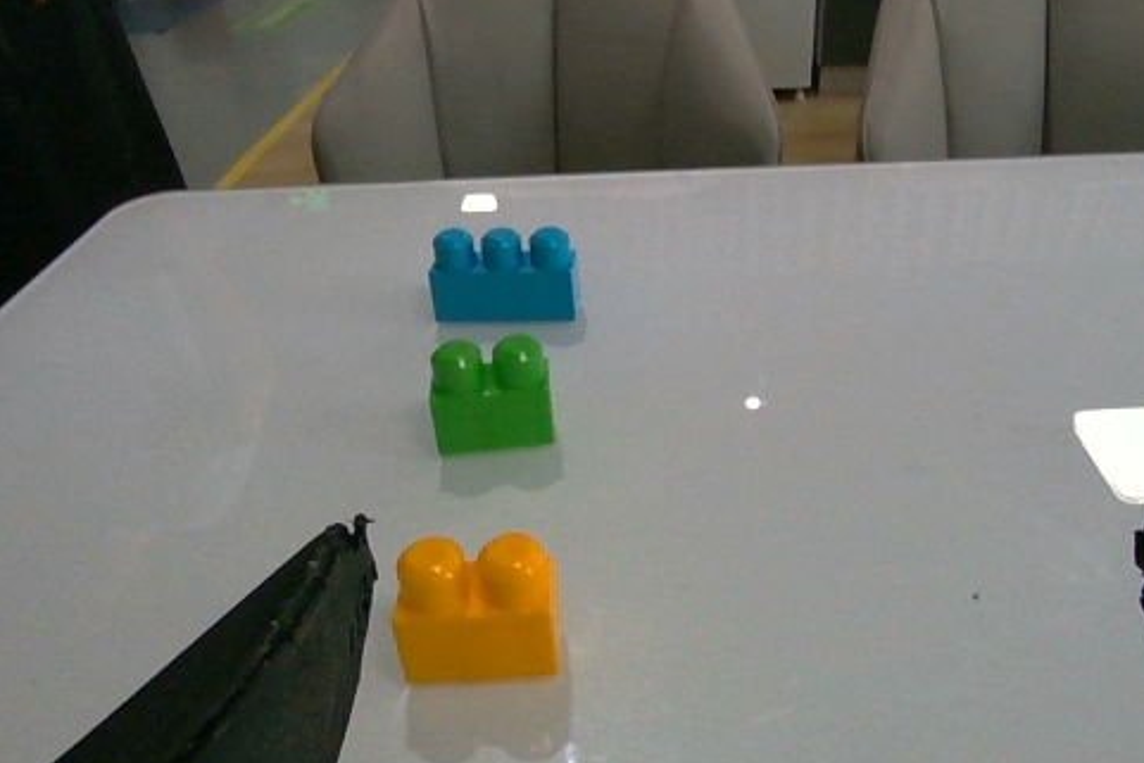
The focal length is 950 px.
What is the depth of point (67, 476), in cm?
52.1
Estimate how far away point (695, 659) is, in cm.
39.4
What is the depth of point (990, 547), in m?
0.444
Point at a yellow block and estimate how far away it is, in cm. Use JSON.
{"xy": [476, 609], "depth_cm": 36.7}
